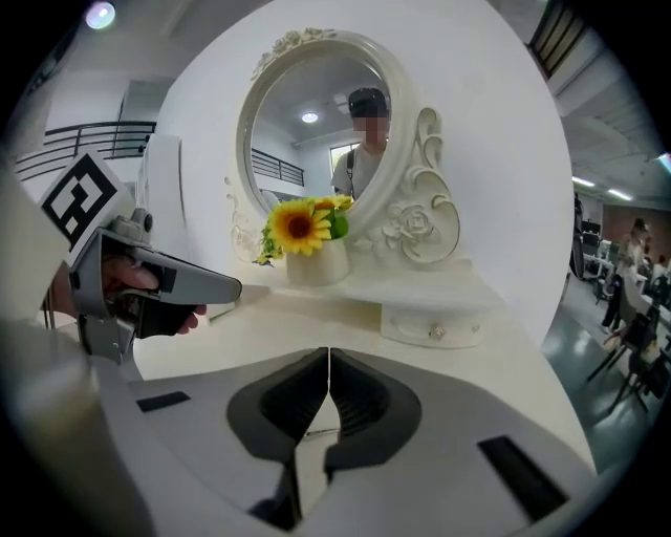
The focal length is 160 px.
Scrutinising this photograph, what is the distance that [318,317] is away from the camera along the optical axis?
0.35 meters

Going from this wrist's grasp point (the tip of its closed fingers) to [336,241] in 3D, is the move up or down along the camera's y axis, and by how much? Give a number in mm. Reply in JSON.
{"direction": "up", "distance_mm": 108}

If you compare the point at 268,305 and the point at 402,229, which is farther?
the point at 268,305

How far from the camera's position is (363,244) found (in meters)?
0.34

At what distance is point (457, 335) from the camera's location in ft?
0.62

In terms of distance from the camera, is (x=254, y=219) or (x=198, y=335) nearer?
(x=198, y=335)

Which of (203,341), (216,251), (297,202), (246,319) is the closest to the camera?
(297,202)

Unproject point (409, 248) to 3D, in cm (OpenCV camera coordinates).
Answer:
(15.4, -4.8, 29.3)

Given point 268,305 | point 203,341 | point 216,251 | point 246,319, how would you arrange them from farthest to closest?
1. point 216,251
2. point 268,305
3. point 246,319
4. point 203,341

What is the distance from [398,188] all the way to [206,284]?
1.075 ft

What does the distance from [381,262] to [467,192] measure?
0.729 ft

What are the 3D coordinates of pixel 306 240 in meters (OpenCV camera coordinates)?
(-0.037, -0.047, 0.228)

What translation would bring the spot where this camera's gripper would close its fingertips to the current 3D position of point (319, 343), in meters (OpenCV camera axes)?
(-0.015, 0.072, 0.158)

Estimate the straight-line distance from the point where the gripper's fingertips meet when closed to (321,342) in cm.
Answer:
17.6

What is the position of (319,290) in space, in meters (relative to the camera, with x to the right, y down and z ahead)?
(-0.022, 0.031, 0.272)

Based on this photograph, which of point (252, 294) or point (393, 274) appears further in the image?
point (252, 294)

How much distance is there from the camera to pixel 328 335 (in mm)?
284

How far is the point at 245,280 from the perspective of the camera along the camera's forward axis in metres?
0.37

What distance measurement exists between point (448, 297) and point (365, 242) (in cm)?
19.5

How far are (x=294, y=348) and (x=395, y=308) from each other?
0.599ft

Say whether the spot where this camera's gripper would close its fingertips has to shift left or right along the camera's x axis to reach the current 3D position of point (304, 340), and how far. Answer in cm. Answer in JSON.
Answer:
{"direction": "left", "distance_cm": 4.3}

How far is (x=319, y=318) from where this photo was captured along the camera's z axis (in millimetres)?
341

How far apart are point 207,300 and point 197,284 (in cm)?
1.8

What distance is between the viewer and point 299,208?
0.741ft

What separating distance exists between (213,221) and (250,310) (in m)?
0.62

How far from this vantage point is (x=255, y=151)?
364.0 cm

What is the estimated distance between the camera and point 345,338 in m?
0.27
